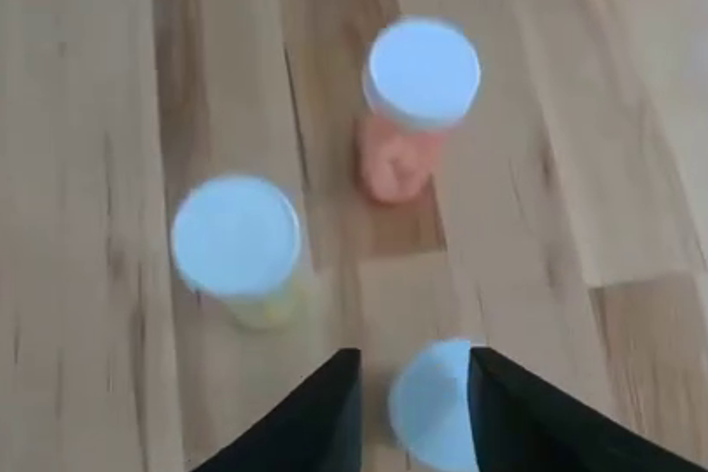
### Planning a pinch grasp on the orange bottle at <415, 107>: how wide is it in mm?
about 22 mm

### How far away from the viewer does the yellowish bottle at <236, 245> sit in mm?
about 114 mm

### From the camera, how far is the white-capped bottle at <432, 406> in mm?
about 109 mm

